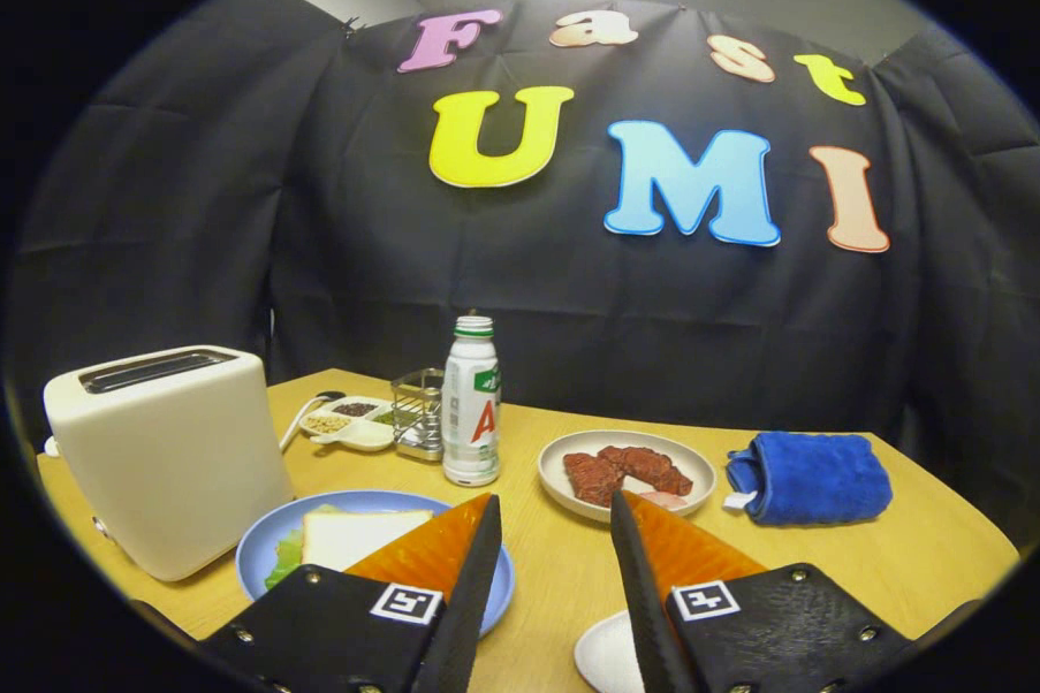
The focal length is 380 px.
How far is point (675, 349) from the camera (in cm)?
70.2
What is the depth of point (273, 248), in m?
0.76
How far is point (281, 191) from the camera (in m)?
0.72
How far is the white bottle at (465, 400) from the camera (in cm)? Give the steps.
True size ~ 6.1 cm
Opposite edges: (442, 400), (500, 400)
Size in pixels = 500 - 442 = 58 px
Depth = focal length * true size / size in pixels = 380 * 6.1 / 58 = 40.0 cm
